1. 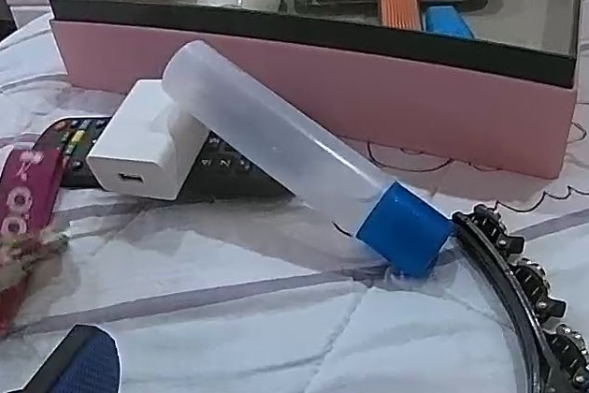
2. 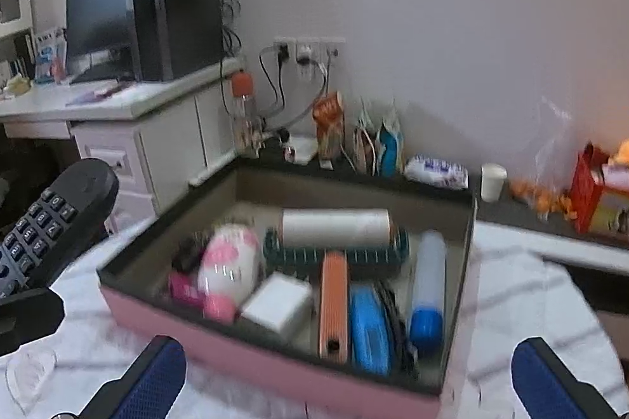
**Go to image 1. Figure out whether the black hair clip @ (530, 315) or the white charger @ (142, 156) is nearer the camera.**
black hair clip

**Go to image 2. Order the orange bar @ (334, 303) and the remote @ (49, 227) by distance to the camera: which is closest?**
remote

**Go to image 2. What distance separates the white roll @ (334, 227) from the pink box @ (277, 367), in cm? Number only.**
15

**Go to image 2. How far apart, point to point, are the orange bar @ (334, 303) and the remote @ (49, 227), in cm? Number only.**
22

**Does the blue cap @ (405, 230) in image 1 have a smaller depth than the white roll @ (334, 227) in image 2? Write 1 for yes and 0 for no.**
1

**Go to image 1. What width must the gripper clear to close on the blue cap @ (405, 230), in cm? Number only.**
3

